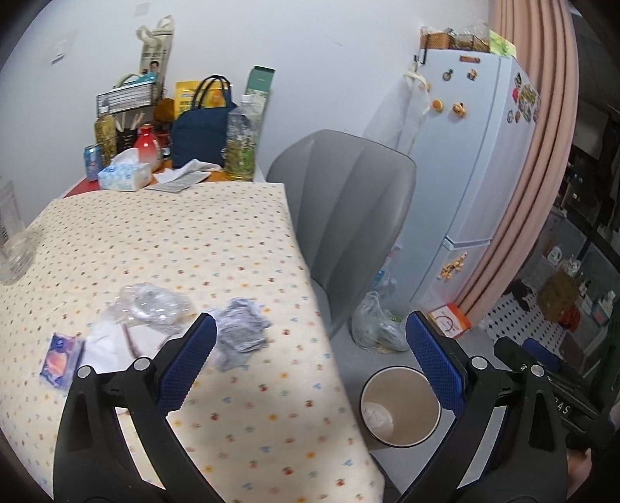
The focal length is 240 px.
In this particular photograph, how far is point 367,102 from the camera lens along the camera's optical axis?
96.2cm

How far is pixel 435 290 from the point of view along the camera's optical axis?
3.498 feet

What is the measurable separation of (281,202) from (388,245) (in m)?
0.265

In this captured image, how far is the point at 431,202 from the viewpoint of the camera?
963 millimetres

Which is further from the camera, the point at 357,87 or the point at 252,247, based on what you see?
the point at 357,87

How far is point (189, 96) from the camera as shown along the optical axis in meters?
0.611

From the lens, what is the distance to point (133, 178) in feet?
1.437

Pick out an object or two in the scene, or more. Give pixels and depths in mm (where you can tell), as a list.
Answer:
- glass [14, 248]
- crumpled clear plastic wrap [149, 304]
- tissue box [124, 174]: 428 mm
- small blue-orange packet [62, 358]
- round waste bin [399, 406]: 618 mm
- grey crumpled wrapper [240, 335]: 200 mm

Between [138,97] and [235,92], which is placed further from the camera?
[235,92]

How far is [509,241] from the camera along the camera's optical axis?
92.8 centimetres

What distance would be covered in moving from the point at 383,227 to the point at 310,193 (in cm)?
29.3

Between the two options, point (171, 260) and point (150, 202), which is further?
point (150, 202)

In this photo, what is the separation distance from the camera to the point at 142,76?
536 millimetres

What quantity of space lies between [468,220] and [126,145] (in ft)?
4.439

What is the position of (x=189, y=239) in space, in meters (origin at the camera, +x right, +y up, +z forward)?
(-0.199, 0.014, 0.359)

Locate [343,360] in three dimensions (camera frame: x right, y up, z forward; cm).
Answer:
(15.8, -52.0, 100.6)

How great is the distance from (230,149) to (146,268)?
397 millimetres

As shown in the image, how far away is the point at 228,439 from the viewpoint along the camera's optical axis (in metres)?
0.147
